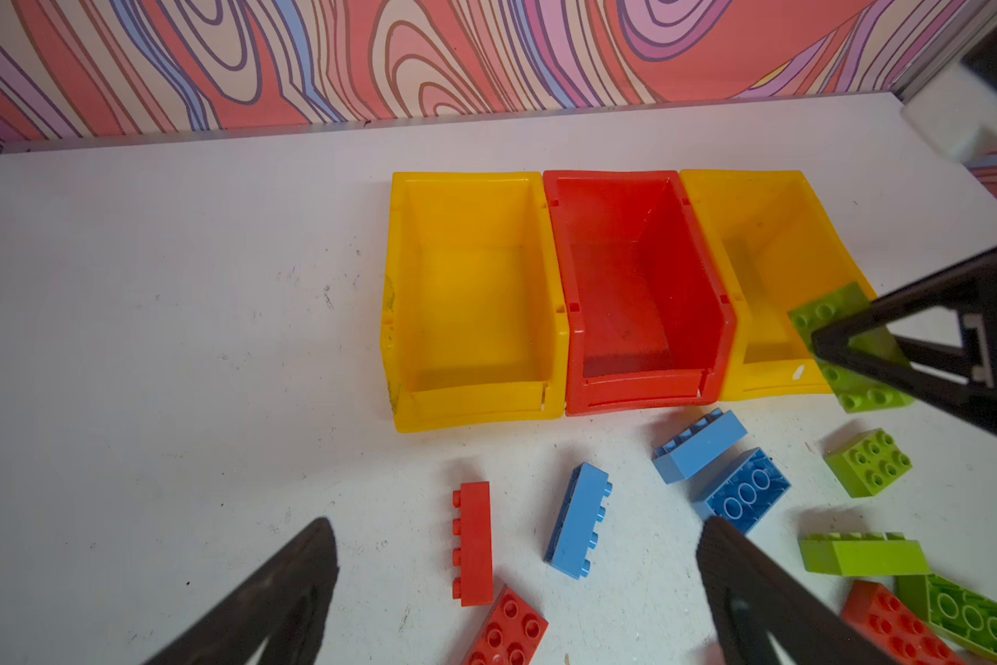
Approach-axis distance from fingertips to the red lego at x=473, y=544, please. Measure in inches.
3.6 in

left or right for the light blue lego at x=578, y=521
Right

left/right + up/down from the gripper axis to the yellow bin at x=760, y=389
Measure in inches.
Right by 7.6 in and down by 3.3 in

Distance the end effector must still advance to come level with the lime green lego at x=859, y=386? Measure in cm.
11.0 cm

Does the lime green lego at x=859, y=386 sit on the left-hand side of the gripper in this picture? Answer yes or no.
No

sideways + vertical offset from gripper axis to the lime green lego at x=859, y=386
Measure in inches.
Right by 7.6 in and down by 1.3 in

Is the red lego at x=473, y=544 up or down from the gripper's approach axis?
Down

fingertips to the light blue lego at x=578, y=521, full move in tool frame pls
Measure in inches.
Right by 1.6 in, down by 5.0 in and forward by 4.1 in

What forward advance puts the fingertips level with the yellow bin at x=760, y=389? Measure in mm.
178 mm

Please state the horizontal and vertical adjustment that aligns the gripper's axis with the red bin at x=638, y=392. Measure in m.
Right by 0.093 m and down by 0.077 m

